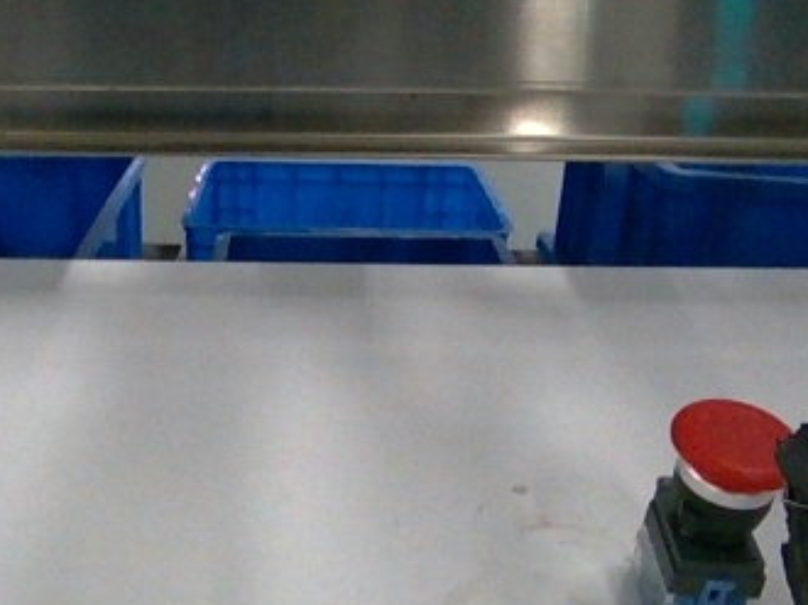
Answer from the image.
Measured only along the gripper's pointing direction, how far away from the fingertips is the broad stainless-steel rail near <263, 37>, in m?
0.353
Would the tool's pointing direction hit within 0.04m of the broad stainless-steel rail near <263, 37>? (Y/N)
N
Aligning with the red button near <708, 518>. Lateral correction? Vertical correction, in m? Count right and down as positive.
0.117, 0.143
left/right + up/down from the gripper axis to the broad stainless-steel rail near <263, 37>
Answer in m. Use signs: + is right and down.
-0.019, 0.062
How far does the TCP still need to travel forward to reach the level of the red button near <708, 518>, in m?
0.143
